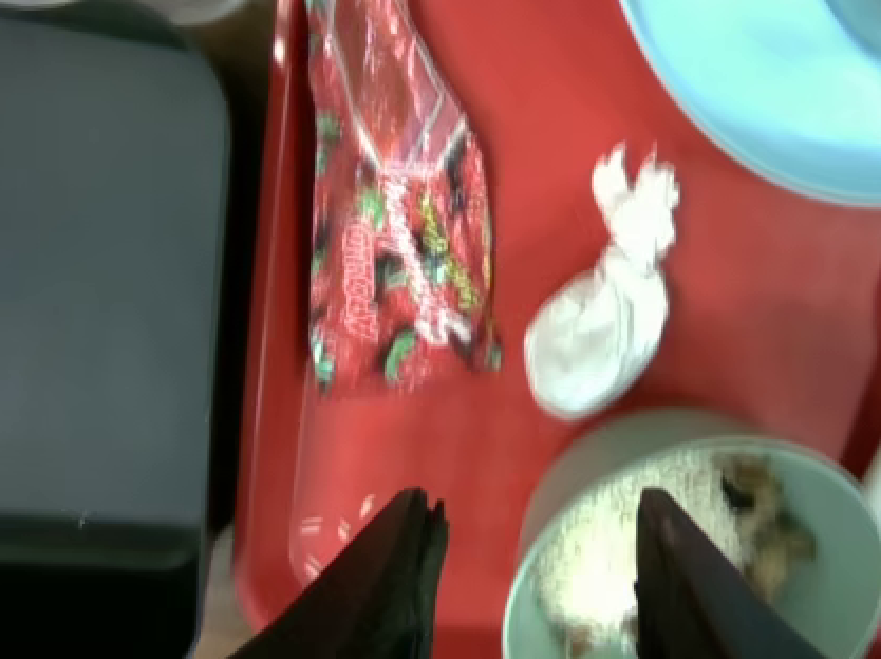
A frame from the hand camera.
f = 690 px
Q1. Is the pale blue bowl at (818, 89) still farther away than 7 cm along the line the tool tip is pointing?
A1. yes

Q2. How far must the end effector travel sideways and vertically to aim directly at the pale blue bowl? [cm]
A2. right: 8.3 cm, then up: 3.3 cm

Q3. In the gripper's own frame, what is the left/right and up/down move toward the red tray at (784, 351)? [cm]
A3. right: 8.4 cm, then down: 5.2 cm

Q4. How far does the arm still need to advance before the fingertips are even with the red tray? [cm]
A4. 12.8 cm

